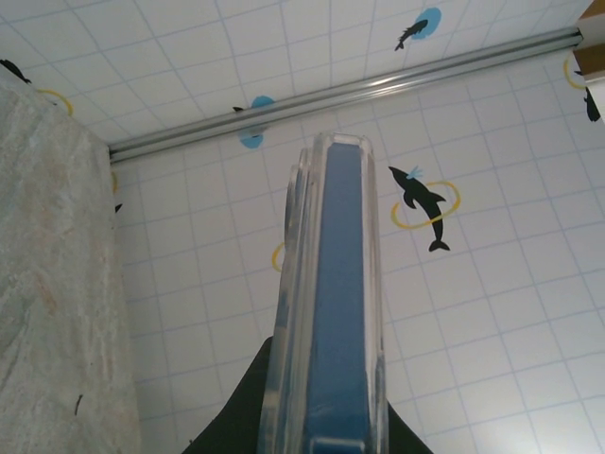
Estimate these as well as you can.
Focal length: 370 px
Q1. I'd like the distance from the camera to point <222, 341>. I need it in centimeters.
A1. 67.1 cm

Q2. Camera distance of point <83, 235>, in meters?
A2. 0.552 m

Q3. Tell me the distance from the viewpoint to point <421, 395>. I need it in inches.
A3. 24.8 in

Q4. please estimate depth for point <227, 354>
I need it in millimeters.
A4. 665 mm

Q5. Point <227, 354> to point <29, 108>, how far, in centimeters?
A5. 48.6 cm

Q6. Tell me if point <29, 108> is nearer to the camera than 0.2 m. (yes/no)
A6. No

